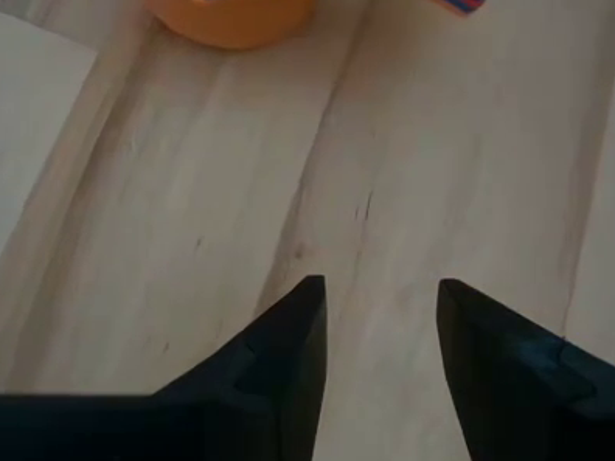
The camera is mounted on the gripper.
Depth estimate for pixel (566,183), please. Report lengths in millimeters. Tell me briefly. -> Depth: 236 mm.
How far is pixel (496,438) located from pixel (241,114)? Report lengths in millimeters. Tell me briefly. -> Close to 167 mm.
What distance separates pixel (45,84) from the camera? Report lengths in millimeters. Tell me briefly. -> I'd say 198 mm.
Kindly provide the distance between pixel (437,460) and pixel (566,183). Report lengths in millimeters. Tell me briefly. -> Just about 142 mm.
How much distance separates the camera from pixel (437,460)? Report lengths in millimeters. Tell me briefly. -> Its depth is about 207 mm.
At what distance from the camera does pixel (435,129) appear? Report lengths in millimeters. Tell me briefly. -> About 227 mm from the camera.
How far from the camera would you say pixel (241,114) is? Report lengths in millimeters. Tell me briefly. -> 211 mm from the camera.
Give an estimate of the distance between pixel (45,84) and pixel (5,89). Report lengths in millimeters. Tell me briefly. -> Just about 14 mm.
